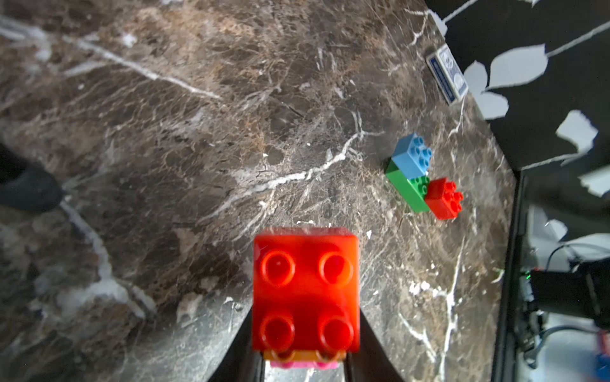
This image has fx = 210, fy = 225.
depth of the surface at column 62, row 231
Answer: 105 millimetres
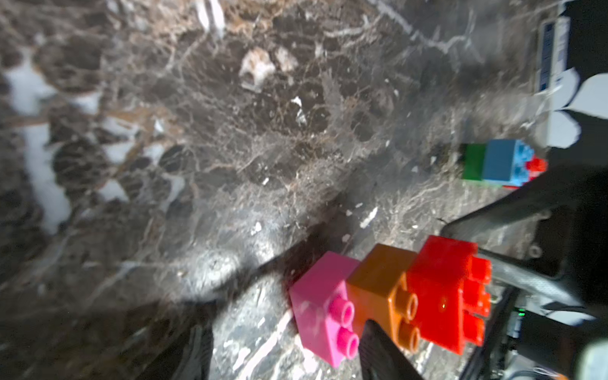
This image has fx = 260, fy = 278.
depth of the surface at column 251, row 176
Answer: 101 millimetres
